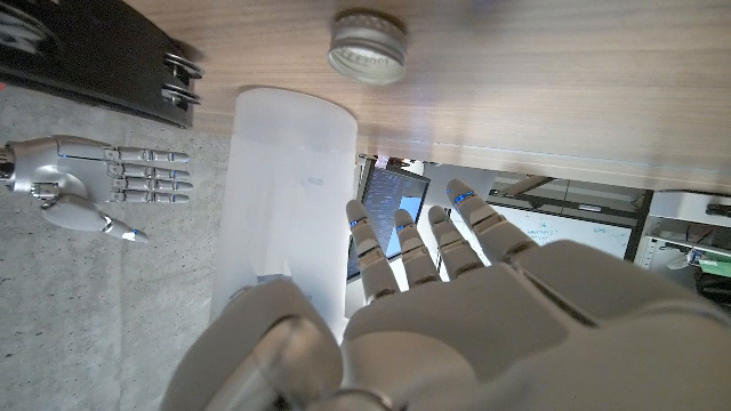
how far between the pitcher at [286, 206] and the cap at [367, 46]
I need it in centimeters. Just the number.
=> 16.7
how far between pixel [370, 206] and pixel [114, 312]
I need it in centimeters. Just the number.
=> 87.7
how far between pixel [483, 120] and pixel [375, 54]
I need it in centimeters. Just the number.
=> 16.0
how far between pixel [484, 26] and pixel [95, 386]
I need it in centimeters. Just the number.
=> 126.0
So how far away from us is the cap at [367, 46] in this picture in centimeters? Just the number.
=> 10.7
Give me the depth of the pitcher at [286, 206]. I need it in centimeters. Just the number.
=> 24.3
I need to know if pixel [483, 120] is closer than 15 cm to the camera. True or false?
=> False.
